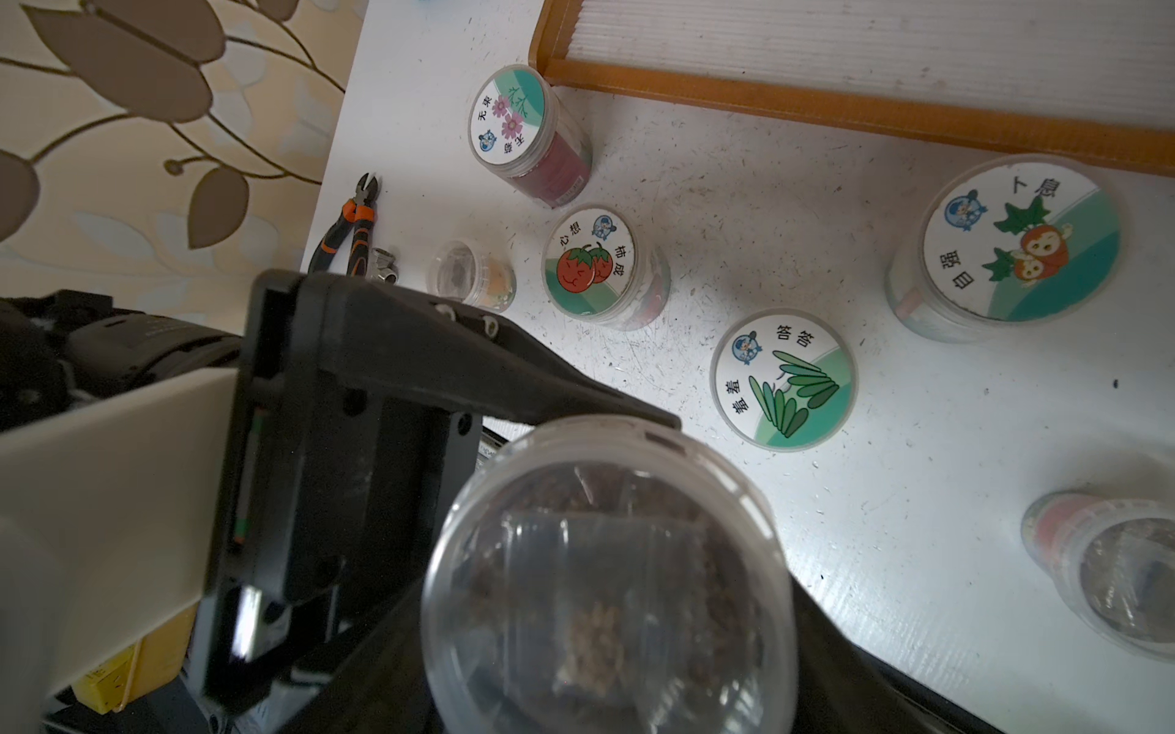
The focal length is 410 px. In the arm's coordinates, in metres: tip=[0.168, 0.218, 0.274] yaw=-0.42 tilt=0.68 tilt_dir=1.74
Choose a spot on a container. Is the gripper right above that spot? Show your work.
Container: pixel (528, 141)
Going straight down, the gripper lands at: (732, 453)
Gap right in the picture ≈ -0.144 m
Gap up in the picture ≈ 0.236 m
Picture right, in the arm's axes = (cos(yaw), sin(yaw)) = (cos(-0.42), sin(-0.42)) = (0.913, -0.408)
Picture up, in the arm's axes = (-sin(yaw), cos(yaw)) = (0.408, 0.913)
Move = gap right · picture right + gap up · picture up = -0.144 · (0.913, -0.408) + 0.236 · (0.408, 0.913) = (-0.035, 0.274) m
Goal = tip + move = (0.168, 0.218) + (-0.035, 0.274) = (0.133, 0.492) m
Length of the move = √((-0.035)² + 0.274²) = 0.276 m
Lined up (within 0.02 m)? 0.276 ≥ 0.02, so no
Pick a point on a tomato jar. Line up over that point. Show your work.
Tomato jar: pixel (606, 273)
Going straight down, the gripper lands at: (732, 453)
Gap right in the picture ≈ -0.075 m
Gap up in the picture ≈ 0.125 m
Picture right, in the arm's axes = (cos(yaw), sin(yaw)) = (cos(-0.42), sin(-0.42)) = (0.913, -0.408)
Picture up, in the arm's axes = (-sin(yaw), cos(yaw)) = (0.408, 0.913)
Move = gap right · picture right + gap up · picture up = -0.075 · (0.913, -0.408) + 0.125 · (0.408, 0.913) = (-0.017, 0.145) m
Goal = tip + move = (0.168, 0.218) + (-0.017, 0.145) = (0.151, 0.363) m
Length of the move = √((-0.017)² + 0.145²) = 0.146 m
Lined up to begin with (within 0.02 m)? 0.146 ≥ 0.02, so no
